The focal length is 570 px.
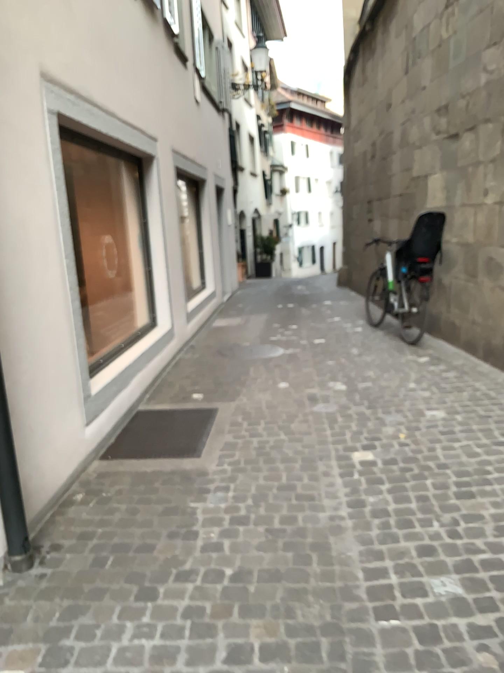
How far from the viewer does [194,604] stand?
7.00 ft

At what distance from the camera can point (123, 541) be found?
8.46 ft

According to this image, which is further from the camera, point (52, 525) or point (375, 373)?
point (375, 373)

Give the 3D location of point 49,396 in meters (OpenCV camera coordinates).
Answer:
(-1.05, 0.32, 2.91)

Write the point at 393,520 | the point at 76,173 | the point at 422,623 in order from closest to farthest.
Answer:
the point at 422,623 → the point at 393,520 → the point at 76,173

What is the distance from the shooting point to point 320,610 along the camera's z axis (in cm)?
208

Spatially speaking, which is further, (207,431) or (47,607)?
(207,431)

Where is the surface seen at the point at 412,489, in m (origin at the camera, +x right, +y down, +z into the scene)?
(0.81, 0.78, 2.87)

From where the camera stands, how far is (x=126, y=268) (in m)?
4.88

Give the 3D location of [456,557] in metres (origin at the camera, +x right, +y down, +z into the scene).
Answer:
(0.83, 0.91, 2.31)

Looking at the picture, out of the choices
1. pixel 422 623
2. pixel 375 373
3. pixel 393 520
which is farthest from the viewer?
pixel 375 373

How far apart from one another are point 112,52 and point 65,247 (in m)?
2.00

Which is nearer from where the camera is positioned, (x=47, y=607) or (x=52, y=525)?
(x=47, y=607)

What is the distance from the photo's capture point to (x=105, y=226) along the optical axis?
4.41m

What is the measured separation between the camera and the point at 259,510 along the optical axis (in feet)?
9.20

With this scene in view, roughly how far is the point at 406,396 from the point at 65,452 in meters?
2.47

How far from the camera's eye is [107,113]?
4.22 m

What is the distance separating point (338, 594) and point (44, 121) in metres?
2.70

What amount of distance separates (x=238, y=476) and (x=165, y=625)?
3.97ft

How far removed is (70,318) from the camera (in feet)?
10.7

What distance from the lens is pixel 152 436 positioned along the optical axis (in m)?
3.85

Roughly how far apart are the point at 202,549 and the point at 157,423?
1700 millimetres

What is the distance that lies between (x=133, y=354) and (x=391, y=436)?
230 centimetres
